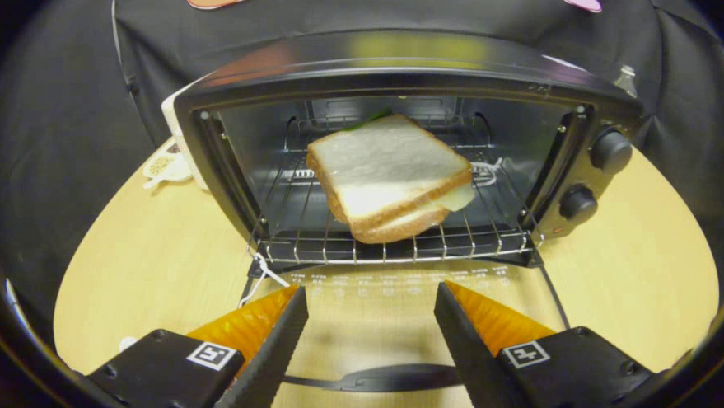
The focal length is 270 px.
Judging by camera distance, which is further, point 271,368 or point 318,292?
point 318,292

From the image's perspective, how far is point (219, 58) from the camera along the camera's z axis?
0.49 meters

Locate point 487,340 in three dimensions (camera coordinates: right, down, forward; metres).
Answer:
(0.049, 0.065, 0.085)

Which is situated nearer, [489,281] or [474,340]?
[474,340]

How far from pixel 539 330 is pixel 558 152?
0.13 metres

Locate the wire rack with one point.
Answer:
(368, 255)

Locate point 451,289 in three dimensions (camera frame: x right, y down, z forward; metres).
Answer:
(0.050, 0.057, 0.138)

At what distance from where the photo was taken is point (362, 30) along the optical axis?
0.48 meters

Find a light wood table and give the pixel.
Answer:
(151,264)

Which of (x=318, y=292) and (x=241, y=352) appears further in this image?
(x=318, y=292)

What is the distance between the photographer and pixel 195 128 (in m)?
0.13

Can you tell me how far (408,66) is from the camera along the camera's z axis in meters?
0.11

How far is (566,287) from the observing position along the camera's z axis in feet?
0.59

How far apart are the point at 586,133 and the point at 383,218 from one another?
0.487 ft

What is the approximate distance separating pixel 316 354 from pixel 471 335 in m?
0.13

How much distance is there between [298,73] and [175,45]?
694 mm

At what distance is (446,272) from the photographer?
218 mm

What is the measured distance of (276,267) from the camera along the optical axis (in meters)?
0.20

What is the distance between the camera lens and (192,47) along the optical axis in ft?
1.48
